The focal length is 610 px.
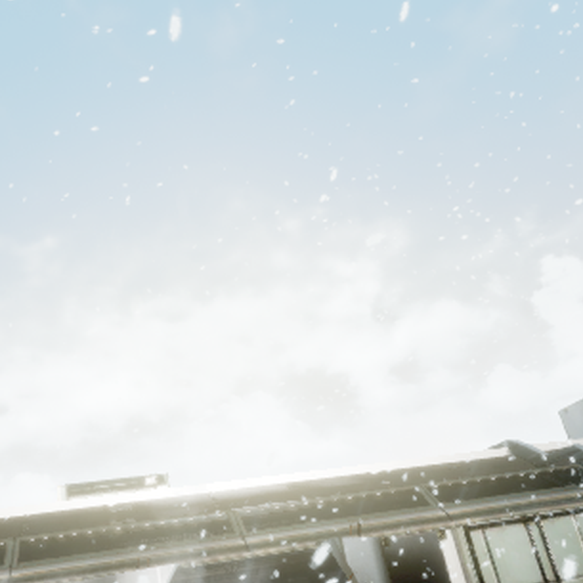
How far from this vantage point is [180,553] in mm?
8896

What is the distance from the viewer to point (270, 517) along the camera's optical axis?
46.7 ft

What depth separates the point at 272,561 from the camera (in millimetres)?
15429

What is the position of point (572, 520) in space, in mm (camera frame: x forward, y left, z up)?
(10536, -4684, -4034)

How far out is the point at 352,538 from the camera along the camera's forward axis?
345 inches

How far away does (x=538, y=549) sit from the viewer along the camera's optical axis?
10.1 m

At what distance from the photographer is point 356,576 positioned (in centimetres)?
840

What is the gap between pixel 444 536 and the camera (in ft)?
32.5

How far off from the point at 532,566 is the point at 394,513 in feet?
7.42

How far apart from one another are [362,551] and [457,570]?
6.28ft

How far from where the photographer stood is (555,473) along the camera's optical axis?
1310 cm

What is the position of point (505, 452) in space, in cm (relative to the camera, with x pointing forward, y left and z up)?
(1452, -488, -395)

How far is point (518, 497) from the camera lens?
36.7ft

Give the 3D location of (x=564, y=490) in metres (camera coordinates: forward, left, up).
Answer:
(11.55, -4.96, -3.84)
